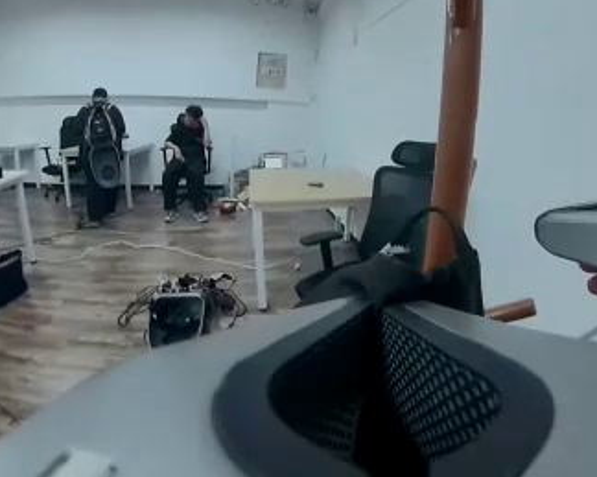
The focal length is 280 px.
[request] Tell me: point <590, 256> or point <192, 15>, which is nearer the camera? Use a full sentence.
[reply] Comparing point <590, 256> with point <192, 15>, the nearer to the camera is point <590, 256>.
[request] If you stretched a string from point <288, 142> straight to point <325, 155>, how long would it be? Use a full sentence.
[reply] Measured in 3D, the distance from point <288, 142> to point <325, 155> is 3.9 feet.
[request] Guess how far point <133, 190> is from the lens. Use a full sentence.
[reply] Point <133, 190> appears at a camera distance of 14.2 feet.
